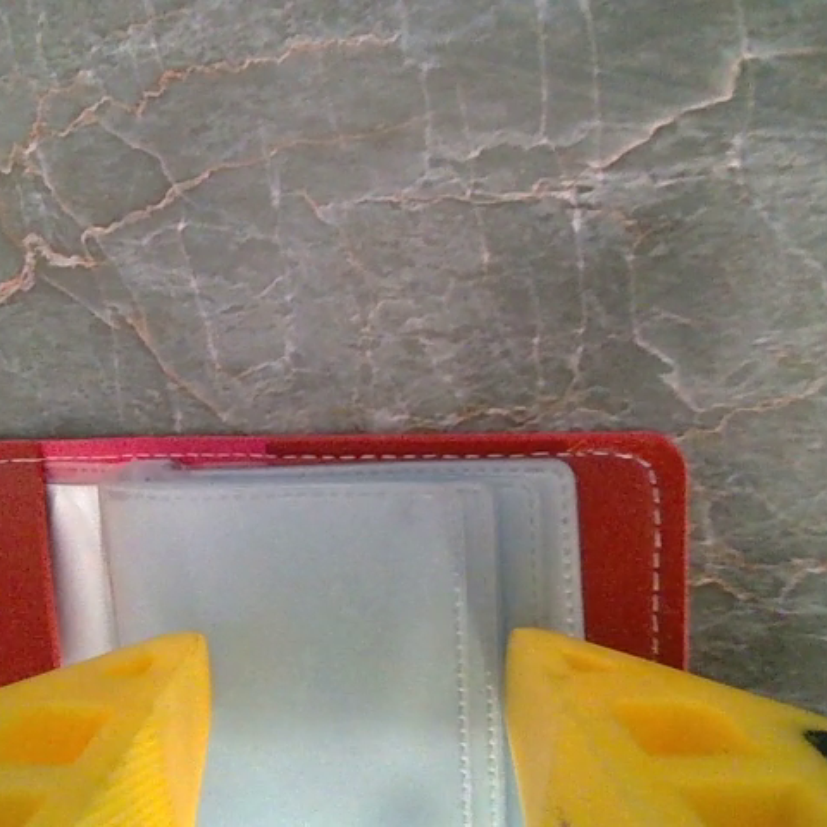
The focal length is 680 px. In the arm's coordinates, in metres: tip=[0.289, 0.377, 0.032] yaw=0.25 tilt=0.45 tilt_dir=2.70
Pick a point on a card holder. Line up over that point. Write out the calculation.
Card holder: pixel (343, 612)
Spot straight below the gripper: (369, 641)
Gap right in the image ≈ -0.004 m
Gap up in the image ≈ 0.004 m
Image right, in the arm's axes = (cos(yaw), sin(yaw)) = (cos(0.25), sin(0.25)) = (0.969, 0.247)
Image up, in the arm's axes = (-sin(yaw), cos(yaw)) = (-0.247, 0.969)
Move = gap right × image right + gap up × image up = -0.004 × (0.969, 0.247) + 0.004 × (-0.247, 0.969) = (-0.005, 0.003) m
Target = tip + move = (0.289, 0.377) + (-0.005, 0.003) = (0.284, 0.380) m
Length of the move = √((-0.005)² + 0.003²) = 0.006 m
Lined up before moving (within 0.02 m)? 0.006 < 0.02, so yes
